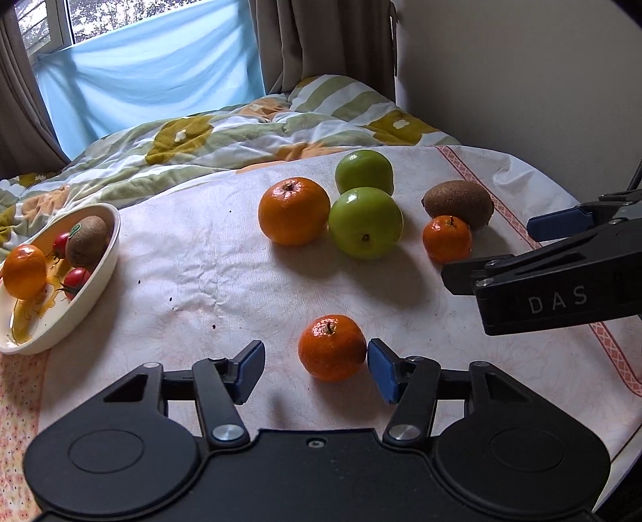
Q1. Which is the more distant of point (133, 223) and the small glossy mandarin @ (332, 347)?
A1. Point (133, 223).

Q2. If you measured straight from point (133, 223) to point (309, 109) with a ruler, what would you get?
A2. About 91.6 cm.

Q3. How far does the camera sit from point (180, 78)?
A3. About 110.5 cm.

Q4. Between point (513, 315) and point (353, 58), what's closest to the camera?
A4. Point (513, 315).

